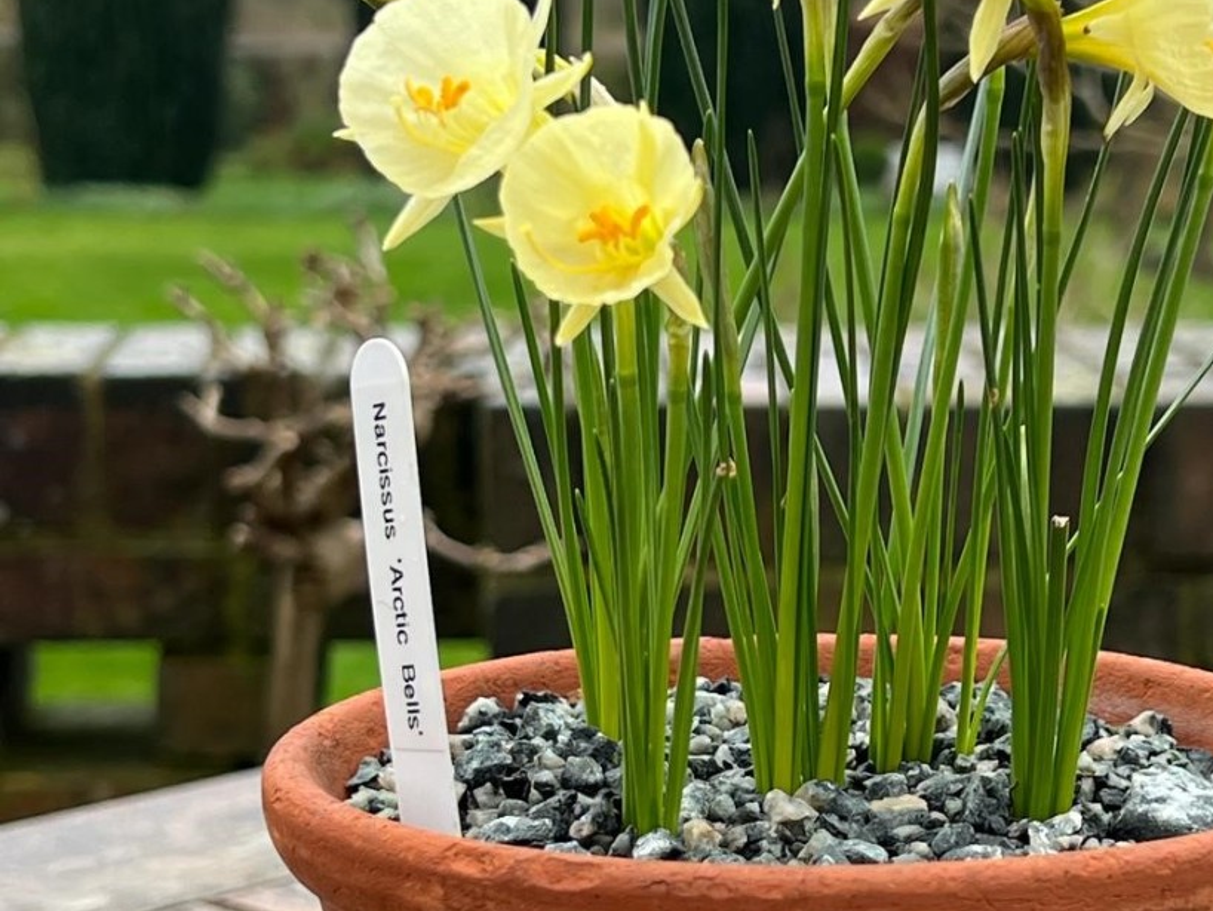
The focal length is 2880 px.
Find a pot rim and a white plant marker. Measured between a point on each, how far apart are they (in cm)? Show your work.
Pot rim: pixel (840, 893), depth ≈ 48.3 cm
White plant marker: pixel (399, 588), depth ≈ 52.9 cm
Offset in the image plane ≈ 9.4 cm
Depth offset = 52.9 - 48.3 = 4.6 cm
Total distance = √(offset in the image plane² + depth offset²) = √(9.4² + 4.6²) = 10.5 cm
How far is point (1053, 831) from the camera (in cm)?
54.3
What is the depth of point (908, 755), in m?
0.58
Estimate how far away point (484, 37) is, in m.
0.49
